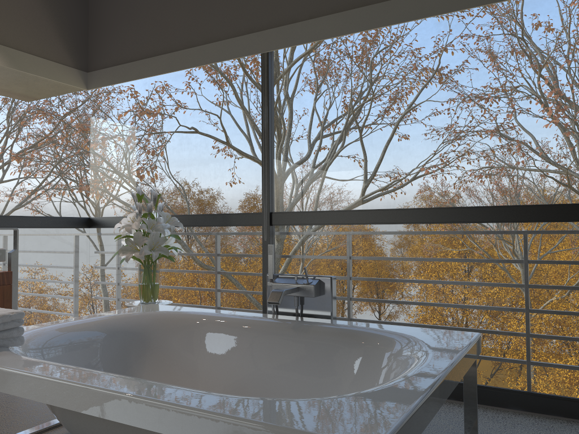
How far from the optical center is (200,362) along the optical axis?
2.62m

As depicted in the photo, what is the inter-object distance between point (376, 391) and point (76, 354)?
1.64 m

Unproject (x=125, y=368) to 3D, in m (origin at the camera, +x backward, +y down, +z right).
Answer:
(-2.59, 0.81, -0.85)

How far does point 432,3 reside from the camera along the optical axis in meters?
2.88

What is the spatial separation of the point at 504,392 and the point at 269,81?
239cm

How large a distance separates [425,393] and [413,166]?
3.46 meters

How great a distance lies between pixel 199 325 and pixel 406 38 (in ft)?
12.2

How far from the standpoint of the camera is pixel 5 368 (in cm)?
168

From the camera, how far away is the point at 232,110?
5.78 m

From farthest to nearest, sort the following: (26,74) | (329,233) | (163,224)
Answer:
(26,74), (329,233), (163,224)

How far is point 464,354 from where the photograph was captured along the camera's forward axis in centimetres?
184

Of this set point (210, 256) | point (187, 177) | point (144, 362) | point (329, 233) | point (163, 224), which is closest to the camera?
point (144, 362)

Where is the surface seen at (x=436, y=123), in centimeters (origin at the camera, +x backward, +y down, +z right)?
(-467, -82, 137)

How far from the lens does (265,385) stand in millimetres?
2387

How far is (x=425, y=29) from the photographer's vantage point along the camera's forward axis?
4953mm

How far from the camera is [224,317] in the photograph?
269 cm

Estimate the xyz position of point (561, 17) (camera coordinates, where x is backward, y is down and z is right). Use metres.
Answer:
(-14.99, -5.81, 8.12)

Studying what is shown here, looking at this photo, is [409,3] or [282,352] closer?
[282,352]

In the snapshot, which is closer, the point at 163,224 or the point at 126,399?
the point at 126,399

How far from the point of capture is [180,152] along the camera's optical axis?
6092 mm

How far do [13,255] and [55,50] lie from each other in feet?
5.68

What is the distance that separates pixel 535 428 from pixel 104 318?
2222 millimetres

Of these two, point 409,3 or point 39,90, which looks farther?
point 39,90
